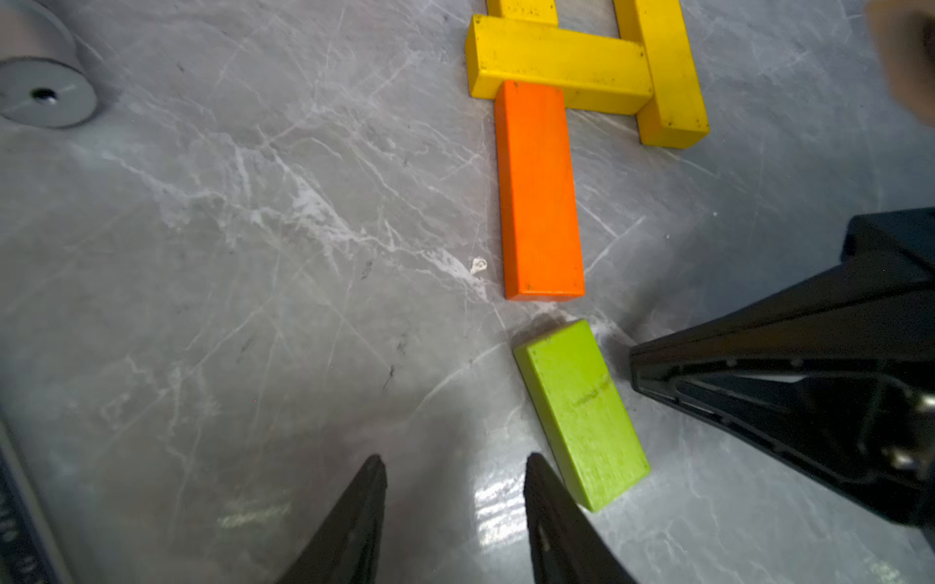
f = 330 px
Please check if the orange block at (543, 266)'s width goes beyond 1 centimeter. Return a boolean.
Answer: True
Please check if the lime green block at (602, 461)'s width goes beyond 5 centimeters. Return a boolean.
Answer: False
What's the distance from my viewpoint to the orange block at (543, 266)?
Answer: Approximately 13 centimeters.
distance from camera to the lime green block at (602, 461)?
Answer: Approximately 12 centimeters.
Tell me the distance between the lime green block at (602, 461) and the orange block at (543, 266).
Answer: Approximately 7 centimeters.
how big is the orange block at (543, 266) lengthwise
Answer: Approximately 9 centimeters.
